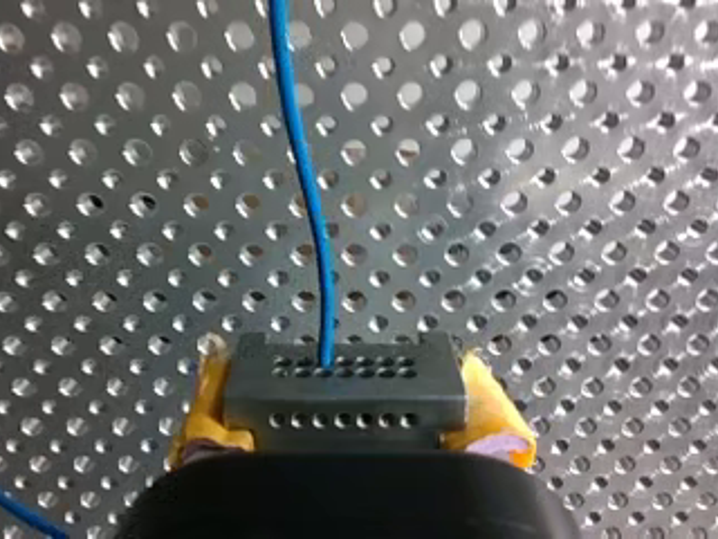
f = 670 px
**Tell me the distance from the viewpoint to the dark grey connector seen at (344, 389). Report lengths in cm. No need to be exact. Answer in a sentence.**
In this image, the depth of the dark grey connector seen at (344, 389) is roughly 12 centimeters.

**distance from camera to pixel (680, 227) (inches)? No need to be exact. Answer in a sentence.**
From the viewpoint of this photo, pixel (680, 227) is 10 inches away.

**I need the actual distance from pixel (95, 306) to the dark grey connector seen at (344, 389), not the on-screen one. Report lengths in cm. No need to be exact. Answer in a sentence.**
Between pixel (95, 306) and the dark grey connector seen at (344, 389), the distance is 18 centimeters.

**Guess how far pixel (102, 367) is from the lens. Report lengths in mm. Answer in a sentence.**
Pixel (102, 367) sits 281 millimeters from the camera.

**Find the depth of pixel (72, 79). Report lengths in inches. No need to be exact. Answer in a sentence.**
Pixel (72, 79) has a depth from the camera of 9 inches.

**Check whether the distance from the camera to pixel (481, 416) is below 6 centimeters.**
No.

